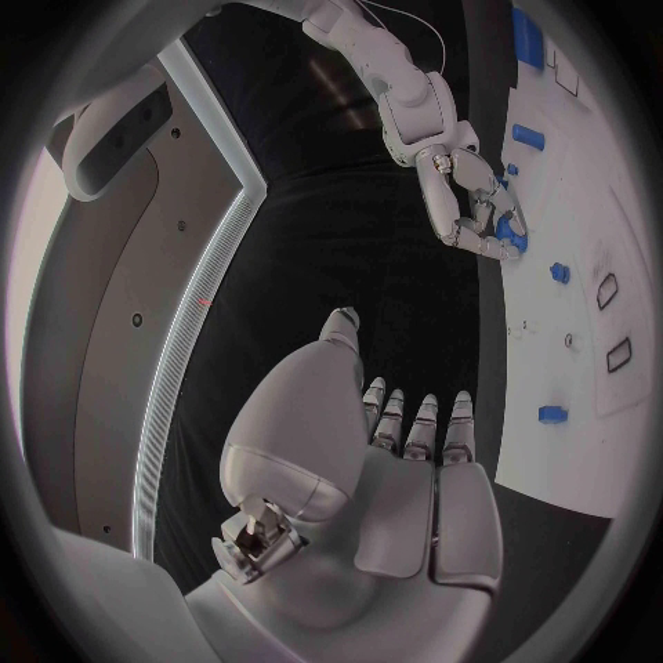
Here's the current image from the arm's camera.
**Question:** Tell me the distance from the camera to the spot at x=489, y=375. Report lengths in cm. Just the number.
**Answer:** 23.3

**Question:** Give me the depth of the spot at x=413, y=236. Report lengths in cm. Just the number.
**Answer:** 68.7

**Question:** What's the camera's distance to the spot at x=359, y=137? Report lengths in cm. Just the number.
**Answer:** 90.4

